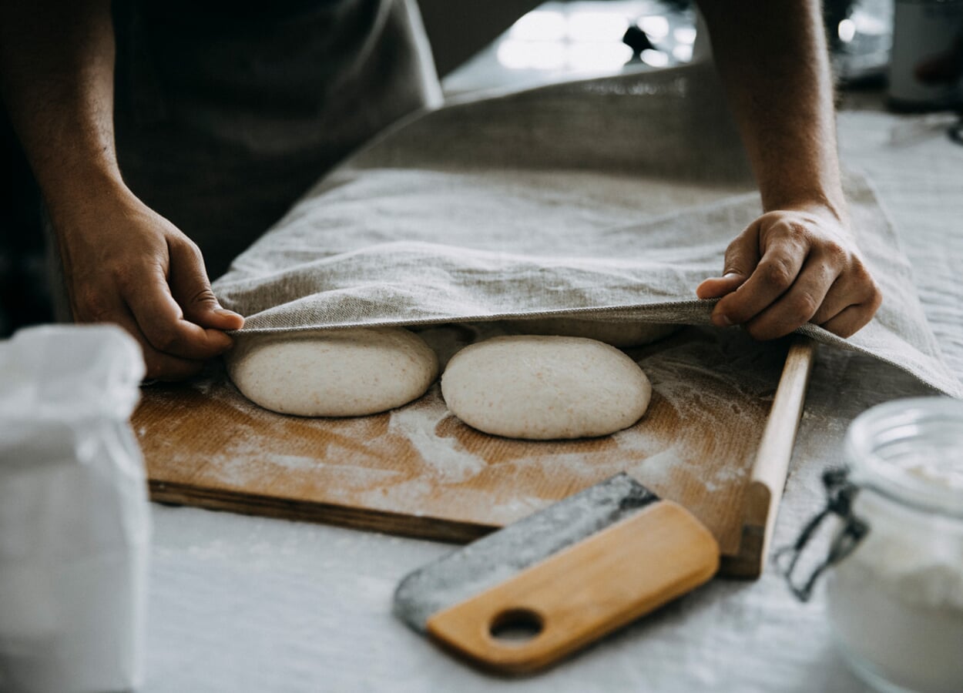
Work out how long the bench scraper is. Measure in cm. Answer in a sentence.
In the real world, the longest dimension of the bench scraper is about 13.7 centimeters.

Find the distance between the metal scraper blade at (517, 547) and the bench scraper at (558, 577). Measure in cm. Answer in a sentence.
The 3D distance between the metal scraper blade at (517, 547) and the bench scraper at (558, 577) comes to 3.1 centimeters.

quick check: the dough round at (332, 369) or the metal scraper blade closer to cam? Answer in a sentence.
Out of the dough round at (332, 369) and the metal scraper blade, closest to the camera is the metal scraper blade.

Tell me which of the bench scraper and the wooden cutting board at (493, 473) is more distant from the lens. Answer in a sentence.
Looking at the bench scraper and the wooden cutting board at (493, 473), the one further back is the wooden cutting board.

